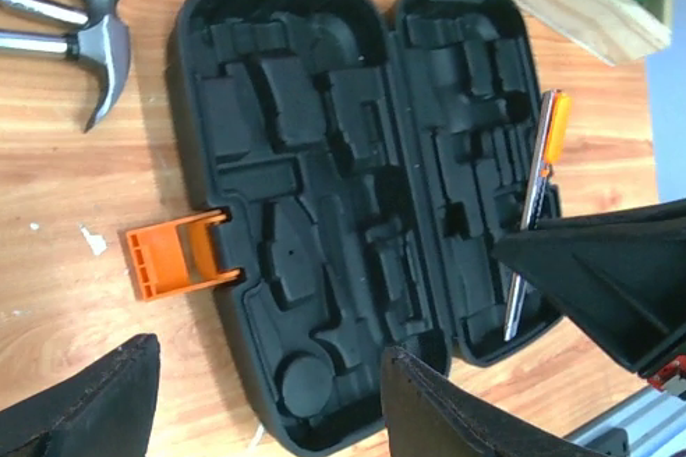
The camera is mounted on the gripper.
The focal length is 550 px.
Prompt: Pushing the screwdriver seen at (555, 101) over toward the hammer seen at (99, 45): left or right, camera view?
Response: left

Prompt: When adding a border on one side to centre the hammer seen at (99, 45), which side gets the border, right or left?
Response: left

